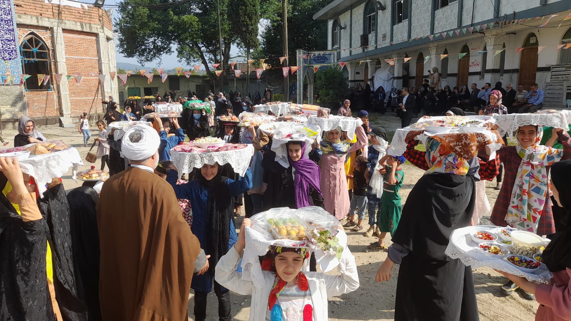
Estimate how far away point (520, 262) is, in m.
2.010
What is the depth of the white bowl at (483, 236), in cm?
226.8
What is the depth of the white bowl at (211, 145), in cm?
369.3
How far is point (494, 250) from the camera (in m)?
2.145
